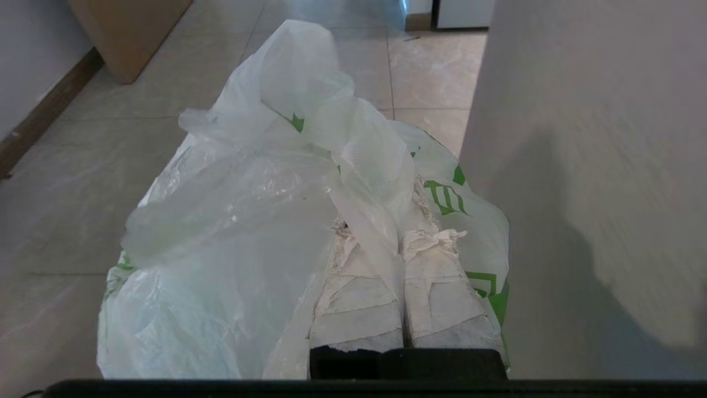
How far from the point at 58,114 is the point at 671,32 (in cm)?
166.8

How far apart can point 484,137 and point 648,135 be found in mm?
263

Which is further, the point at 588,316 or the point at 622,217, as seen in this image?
the point at 588,316

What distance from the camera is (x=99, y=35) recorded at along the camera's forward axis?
4.052 feet

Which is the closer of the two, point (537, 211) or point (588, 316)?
point (588, 316)

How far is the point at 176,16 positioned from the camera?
1712 millimetres

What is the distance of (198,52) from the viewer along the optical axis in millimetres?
1538

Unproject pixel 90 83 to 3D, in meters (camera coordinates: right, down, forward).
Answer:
(-1.047, -0.466, 1.408)

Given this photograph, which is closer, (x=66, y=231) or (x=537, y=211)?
(x=537, y=211)

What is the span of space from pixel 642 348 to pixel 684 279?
0.048 metres

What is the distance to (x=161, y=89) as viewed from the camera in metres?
1.364

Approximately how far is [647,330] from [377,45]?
1.508 meters

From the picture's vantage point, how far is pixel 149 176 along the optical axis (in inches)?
41.47

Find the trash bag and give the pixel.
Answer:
(237, 220)

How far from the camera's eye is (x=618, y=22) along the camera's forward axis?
191 millimetres

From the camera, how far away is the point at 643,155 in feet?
0.577

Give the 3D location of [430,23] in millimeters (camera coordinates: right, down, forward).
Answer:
(335, -771, 1541)

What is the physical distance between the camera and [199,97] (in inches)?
51.95
